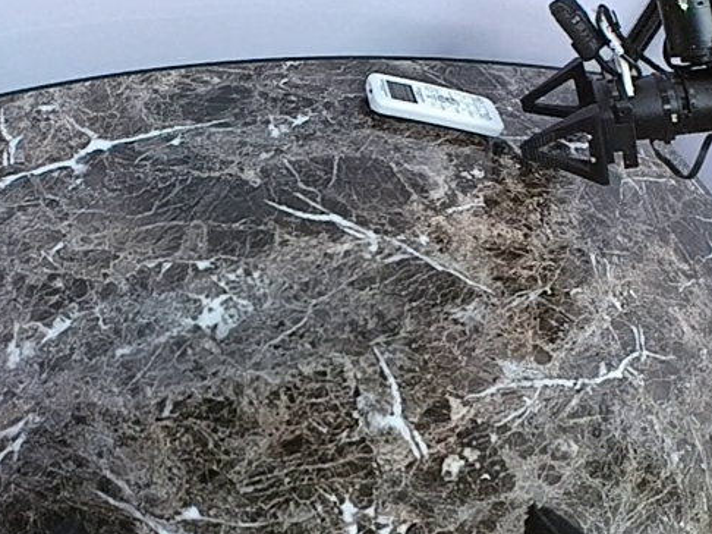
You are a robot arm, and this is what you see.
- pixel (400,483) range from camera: 0.252 m
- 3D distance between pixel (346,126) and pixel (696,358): 0.380 m
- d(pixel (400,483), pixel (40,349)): 0.208 m
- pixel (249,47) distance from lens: 0.452 m
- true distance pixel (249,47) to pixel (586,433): 0.440 m
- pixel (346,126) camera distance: 0.409 m
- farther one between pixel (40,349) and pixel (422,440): Pixel (422,440)
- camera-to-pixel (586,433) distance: 0.306 m
